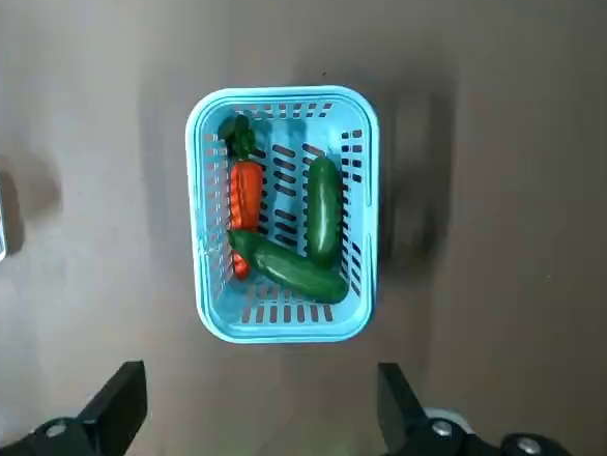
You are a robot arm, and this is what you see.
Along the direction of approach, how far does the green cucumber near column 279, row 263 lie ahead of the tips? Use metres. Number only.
0.353
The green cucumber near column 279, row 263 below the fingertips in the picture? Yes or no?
No.
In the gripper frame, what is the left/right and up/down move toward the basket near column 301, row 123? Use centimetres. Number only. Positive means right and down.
[+2.9, -14.9]
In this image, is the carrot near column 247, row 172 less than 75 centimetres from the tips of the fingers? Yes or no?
Yes.
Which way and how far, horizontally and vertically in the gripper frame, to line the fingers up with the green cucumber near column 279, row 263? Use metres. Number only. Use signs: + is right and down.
[-0.002, +0.034]
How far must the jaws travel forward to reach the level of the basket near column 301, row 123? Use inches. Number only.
16.4
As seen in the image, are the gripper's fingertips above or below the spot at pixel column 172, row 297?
Below.
